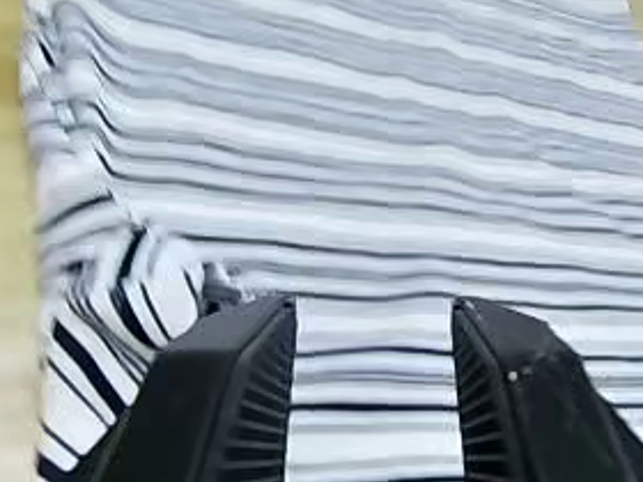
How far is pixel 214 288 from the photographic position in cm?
18.2

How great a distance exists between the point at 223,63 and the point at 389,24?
0.277 ft

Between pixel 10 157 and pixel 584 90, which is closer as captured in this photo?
pixel 10 157

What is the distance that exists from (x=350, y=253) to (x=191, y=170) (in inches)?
2.01

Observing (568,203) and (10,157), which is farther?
(568,203)

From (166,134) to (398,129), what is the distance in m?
0.084

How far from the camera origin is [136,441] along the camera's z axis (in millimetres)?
66

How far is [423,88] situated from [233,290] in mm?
130

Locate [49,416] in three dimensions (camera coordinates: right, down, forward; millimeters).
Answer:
(-57, 37, 151)

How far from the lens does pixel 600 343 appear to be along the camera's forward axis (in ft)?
0.725

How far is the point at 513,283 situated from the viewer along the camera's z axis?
0.224 m

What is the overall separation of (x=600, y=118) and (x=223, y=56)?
17.0 centimetres

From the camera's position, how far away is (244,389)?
2.85 inches

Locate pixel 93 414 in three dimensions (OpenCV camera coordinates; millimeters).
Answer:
(-49, 38, 155)

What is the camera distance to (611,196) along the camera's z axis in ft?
0.895

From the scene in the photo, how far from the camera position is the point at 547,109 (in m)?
0.295

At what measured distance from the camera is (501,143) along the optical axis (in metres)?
0.268

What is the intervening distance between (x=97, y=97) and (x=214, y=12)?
0.065 metres

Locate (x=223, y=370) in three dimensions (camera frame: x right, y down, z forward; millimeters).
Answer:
(-10, 14, 74)

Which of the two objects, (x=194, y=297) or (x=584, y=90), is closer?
(x=194, y=297)

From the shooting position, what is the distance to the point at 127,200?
0.190 m
